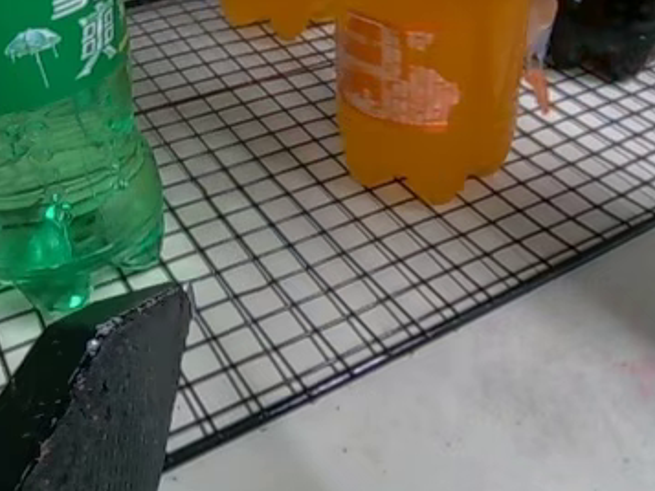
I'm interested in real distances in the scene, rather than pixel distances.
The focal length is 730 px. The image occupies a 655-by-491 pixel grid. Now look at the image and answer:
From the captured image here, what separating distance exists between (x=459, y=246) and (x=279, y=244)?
6.0 centimetres

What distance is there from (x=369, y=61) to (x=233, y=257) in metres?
0.076

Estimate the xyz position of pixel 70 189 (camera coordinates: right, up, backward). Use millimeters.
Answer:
(-66, 14, -192)

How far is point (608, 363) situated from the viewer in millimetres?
199

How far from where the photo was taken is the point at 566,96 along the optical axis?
31.4 centimetres

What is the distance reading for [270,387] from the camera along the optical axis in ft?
0.646

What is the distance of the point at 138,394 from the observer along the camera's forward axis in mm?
84

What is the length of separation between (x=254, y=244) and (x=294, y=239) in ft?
0.044

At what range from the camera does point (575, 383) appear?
0.637 ft

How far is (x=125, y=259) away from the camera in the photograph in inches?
8.58

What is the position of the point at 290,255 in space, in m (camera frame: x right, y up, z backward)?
(-0.012, -0.003, -0.238)

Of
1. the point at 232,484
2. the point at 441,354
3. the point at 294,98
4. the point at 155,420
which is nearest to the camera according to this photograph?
the point at 155,420

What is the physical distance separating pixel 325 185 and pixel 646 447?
0.463 feet

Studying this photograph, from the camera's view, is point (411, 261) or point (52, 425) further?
point (411, 261)

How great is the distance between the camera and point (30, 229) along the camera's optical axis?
196 mm

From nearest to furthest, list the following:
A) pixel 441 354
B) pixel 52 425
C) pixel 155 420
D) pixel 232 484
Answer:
pixel 52 425 < pixel 155 420 < pixel 232 484 < pixel 441 354

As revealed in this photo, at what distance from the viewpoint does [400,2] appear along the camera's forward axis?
0.213 meters

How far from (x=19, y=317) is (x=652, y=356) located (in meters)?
0.185

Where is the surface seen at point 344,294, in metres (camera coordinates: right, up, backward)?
(0.005, -0.015, -0.224)

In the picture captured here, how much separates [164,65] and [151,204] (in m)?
0.141

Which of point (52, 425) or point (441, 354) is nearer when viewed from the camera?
point (52, 425)

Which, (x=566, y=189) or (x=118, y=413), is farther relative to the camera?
(x=566, y=189)

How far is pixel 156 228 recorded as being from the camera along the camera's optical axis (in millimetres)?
227
